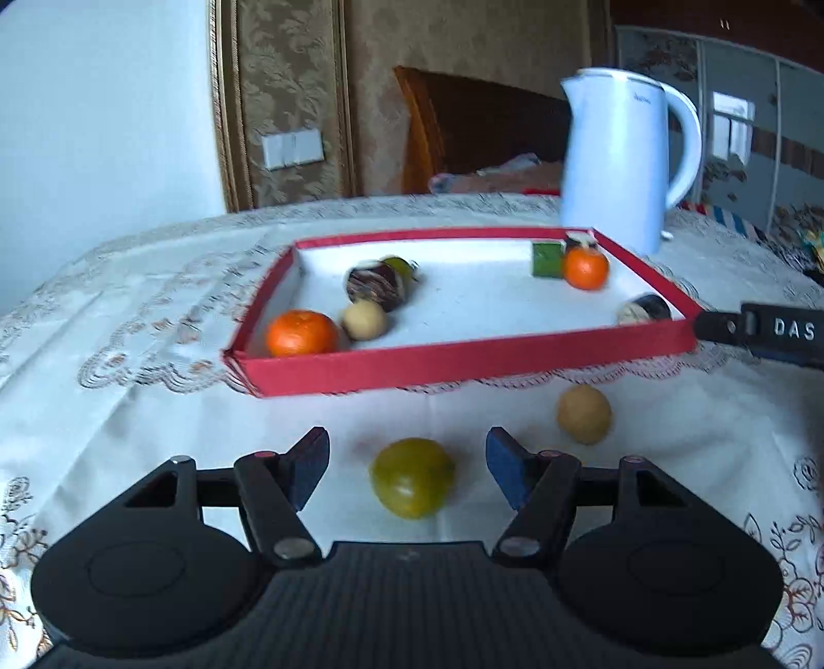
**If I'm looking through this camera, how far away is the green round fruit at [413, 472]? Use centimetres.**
Estimated at 13.6 centimetres.

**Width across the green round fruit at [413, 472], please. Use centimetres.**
Looks like 3.2 centimetres.

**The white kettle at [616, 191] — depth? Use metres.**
It's roughly 0.399 metres from the lens.

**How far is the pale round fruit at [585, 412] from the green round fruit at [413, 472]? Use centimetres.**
Approximately 9.5 centimetres.

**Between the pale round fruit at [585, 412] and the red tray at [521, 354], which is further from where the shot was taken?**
The red tray is the more distant one.

